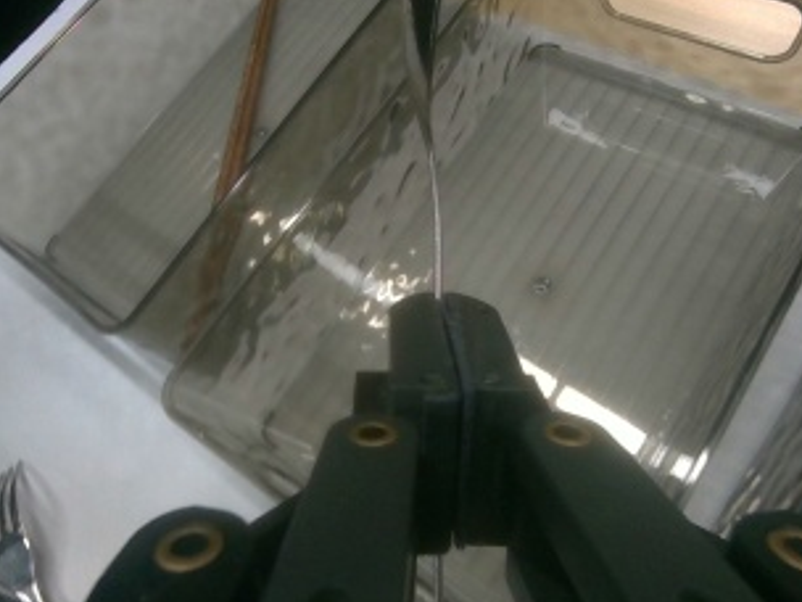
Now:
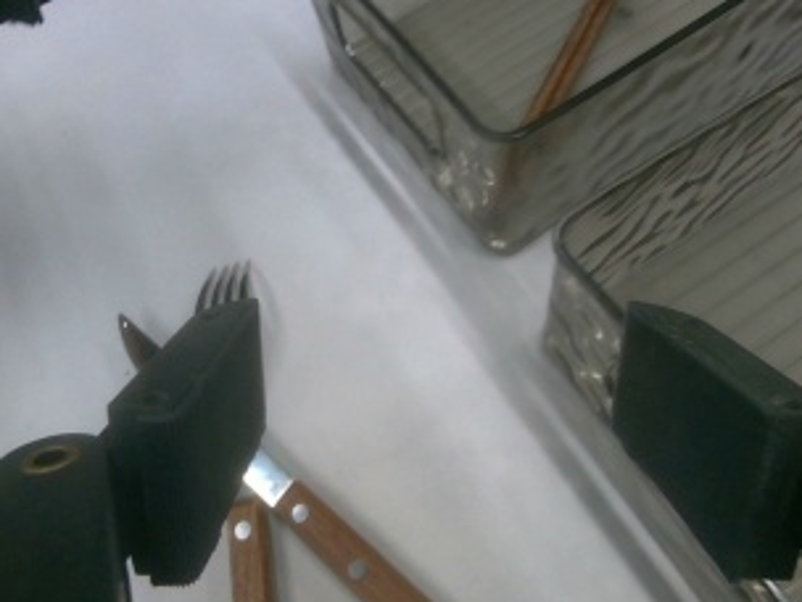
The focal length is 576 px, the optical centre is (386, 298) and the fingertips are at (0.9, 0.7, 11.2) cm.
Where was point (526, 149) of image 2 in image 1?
[149, 328]
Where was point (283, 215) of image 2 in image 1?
[38, 409]
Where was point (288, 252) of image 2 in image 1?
[50, 440]
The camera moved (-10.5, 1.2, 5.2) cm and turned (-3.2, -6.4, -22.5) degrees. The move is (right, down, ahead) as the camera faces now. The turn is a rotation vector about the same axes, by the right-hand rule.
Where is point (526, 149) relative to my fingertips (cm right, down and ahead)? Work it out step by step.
In image 1: (149, 328)
Lens distortion: small
With the camera's turn undone = (149, 328) rotated by (3.2, 6.4, 22.5) degrees = (232, 219)
Disparity in x = 232 - 526 = -294 px
Pixels from centre = 232 - 386 = -154 px
Depth = (focal length * move right - pixels from centre * move ahead) / disparity = (576 * (-10.5) - (-154) * 5.2) / (-294) = (-6048 - (-800.8)) / (-294) = -5247.2 / (-294) = 17.8 cm
Right of the camera = (x - centre x) * depth / focal length = (526 - 386) * 17.8 / 576 = 4.3 cm
Down from the camera = (y - centre y) * depth / focal length = (149 - 298) * 17.8 / 576 = -4.6 cm
From the fingertips = (right, down, depth) - fingertips = (4.3, -4.6, 17.8) - (0.9, 0.7, 11.2) = (3.4, -5.3, 6.6) cm
If I closed now, would that point be between the fingertips? no
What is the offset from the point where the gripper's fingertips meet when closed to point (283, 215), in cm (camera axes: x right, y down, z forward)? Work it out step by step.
In image 1: (38, 409)
Lens distortion: small
With the camera's turn undone = (38, 409) rotated by (3.2, 6.4, 22.5) degrees = (111, 251)
Disparity in x = 111 - 283 = -172 px
Pixels from centre = 111 - 386 = -275 px
Depth = (focal length * move right - pixels from centre * move ahead) / disparity = (576 * (-10.5) - (-275) * 5.2) / (-172) = (-6048 - (-1430)) / (-172) = -4618 / (-172) = 26.8 cm
Right of the camera = (x - centre x) * depth / focal length = (283 - 386) * 26.8 / 576 = -4.8 cm
Down from the camera = (y - centre y) * depth / focal length = (215 - 298) * 26.8 / 576 = -3.9 cm
From the fingertips = (right, down, depth) - fingertips = (-4.8, -3.9, 26.8) - (0.9, 0.7, 11.2) = (-5.7, -4.6, 15.6) cm
If I closed now, would that point be between the fingertips? no
